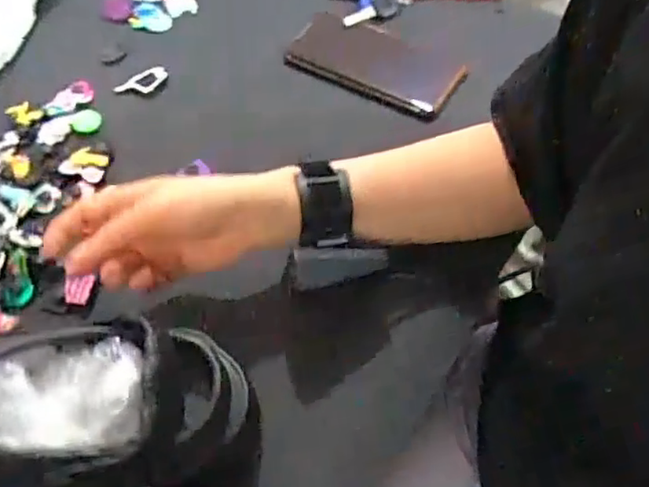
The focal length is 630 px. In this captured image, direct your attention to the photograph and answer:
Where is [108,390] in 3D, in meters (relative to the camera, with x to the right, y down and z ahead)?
(-0.114, 0.078, 0.337)

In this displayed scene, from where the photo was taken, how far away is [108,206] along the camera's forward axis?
415 mm

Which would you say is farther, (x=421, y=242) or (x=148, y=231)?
(x=421, y=242)

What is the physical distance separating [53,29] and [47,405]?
1.464 ft

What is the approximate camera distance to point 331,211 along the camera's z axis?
42.8cm

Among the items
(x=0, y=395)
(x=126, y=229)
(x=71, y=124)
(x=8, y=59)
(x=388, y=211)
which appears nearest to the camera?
(x=0, y=395)

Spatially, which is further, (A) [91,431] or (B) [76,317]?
(B) [76,317]

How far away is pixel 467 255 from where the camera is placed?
0.47 metres

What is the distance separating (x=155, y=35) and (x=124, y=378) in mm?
420

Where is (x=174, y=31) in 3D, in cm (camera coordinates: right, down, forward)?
(-15.0, -21.4, 65.4)

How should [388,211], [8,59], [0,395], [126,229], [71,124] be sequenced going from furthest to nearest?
[8,59]
[71,124]
[388,211]
[126,229]
[0,395]

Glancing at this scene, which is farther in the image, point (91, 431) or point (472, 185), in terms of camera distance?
point (472, 185)

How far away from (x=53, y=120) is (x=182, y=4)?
183 mm

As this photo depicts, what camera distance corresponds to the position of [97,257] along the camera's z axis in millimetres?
411

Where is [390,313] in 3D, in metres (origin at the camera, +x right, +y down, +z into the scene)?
(0.049, 0.051, 0.455)

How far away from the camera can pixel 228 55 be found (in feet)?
2.10

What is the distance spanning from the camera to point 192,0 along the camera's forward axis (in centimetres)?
65.9

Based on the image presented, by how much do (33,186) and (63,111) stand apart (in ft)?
0.28

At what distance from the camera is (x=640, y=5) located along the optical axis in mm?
377

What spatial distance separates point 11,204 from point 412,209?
32.5cm

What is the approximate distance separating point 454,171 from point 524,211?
0.205 feet

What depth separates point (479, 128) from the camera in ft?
1.51

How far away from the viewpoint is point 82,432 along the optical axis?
33.8 centimetres
